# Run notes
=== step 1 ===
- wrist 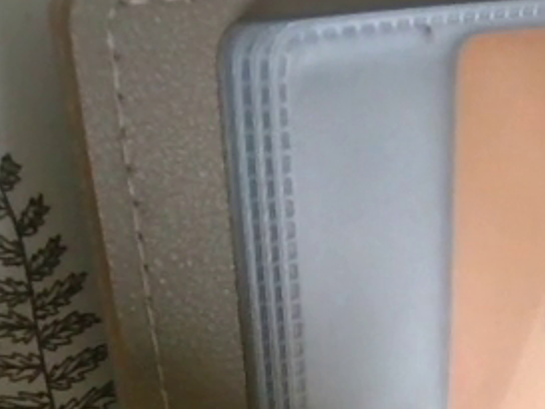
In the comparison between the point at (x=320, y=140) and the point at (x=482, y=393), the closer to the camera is the point at (x=320, y=140).
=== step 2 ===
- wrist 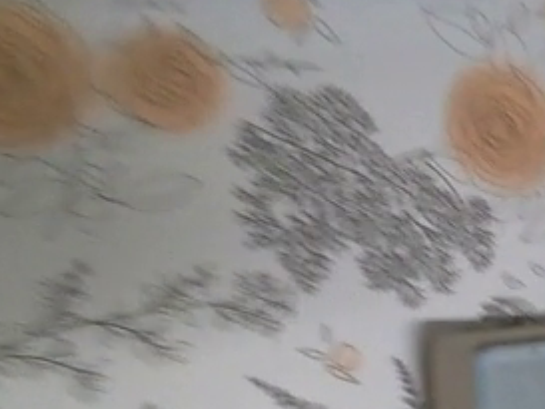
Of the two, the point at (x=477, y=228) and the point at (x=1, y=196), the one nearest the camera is the point at (x=1, y=196).
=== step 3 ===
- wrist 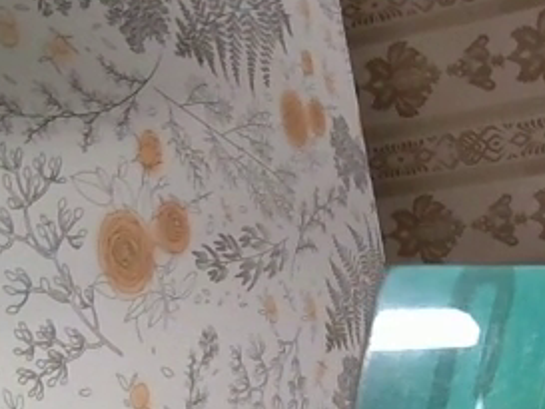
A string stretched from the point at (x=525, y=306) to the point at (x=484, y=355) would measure 0.9 centimetres.
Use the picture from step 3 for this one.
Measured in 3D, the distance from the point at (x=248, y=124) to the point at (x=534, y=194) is 31.4 centimetres.
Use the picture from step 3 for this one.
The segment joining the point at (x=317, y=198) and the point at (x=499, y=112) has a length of 22.0 centimetres.
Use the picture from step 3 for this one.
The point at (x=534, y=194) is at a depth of 67.7 centimetres.
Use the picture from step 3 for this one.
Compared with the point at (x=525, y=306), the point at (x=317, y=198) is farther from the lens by 46.8 centimetres.
